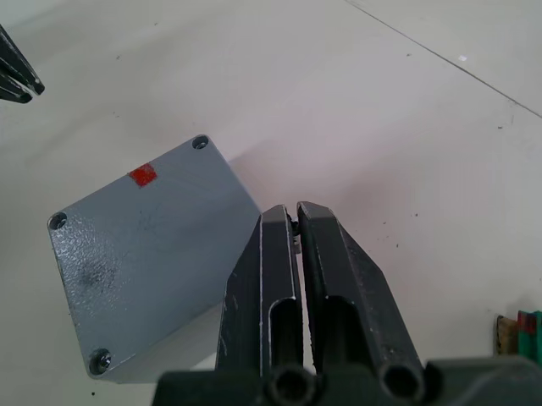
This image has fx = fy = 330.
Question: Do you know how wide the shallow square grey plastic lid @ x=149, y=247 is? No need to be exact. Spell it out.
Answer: three inches

